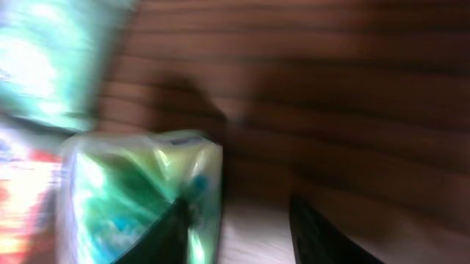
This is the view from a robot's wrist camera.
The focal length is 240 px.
How far must the arm move sideways so the gripper is aligned with the teal packet at (59, 34)? [centimeters] Return JSON. Use signs: + is right. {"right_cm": -6.6}
Report the teal packet at (59, 34)'s offset above or below the gripper's aim line in the gripper's frame. [centimeters] Return JSON. Count down as positive. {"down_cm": -6.7}
How far ahead of the fingertips is the teal packet at (59, 34), measured along the gripper's pointing direction? [centimeters] Return JSON. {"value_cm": 2.5}
